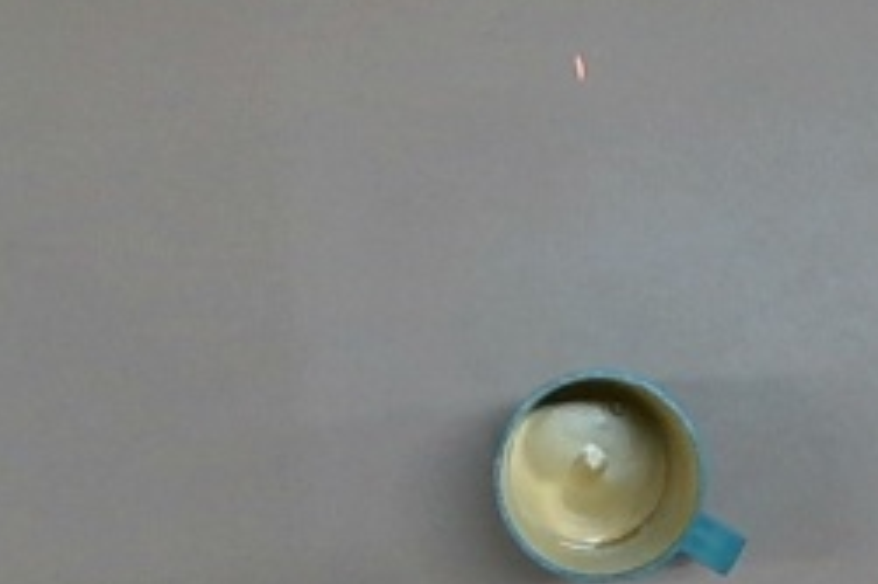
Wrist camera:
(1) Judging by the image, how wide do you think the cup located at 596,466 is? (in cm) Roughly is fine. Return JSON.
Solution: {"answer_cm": 9}
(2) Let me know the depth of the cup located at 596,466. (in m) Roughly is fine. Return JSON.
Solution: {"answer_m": 0.62}
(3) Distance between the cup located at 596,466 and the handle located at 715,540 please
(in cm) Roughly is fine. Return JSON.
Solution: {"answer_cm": 6}
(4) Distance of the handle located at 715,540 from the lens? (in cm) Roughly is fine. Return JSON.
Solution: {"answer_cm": 61}
